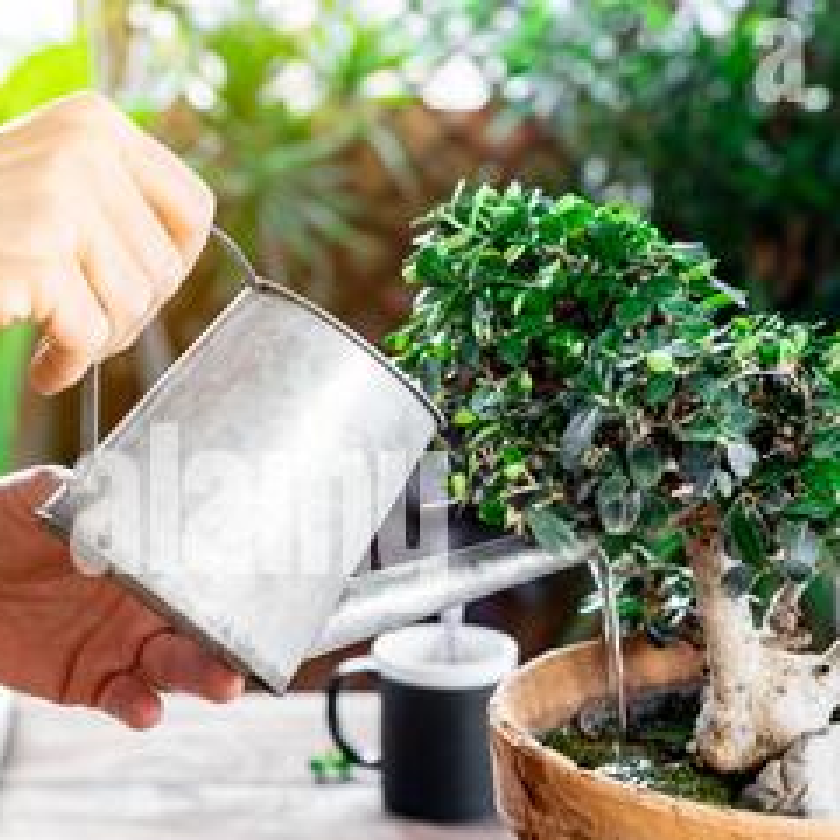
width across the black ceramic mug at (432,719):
10.0 centimetres
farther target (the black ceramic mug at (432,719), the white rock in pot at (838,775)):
The black ceramic mug
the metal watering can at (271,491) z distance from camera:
108.4 centimetres
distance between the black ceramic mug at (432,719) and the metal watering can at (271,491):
44.5 centimetres
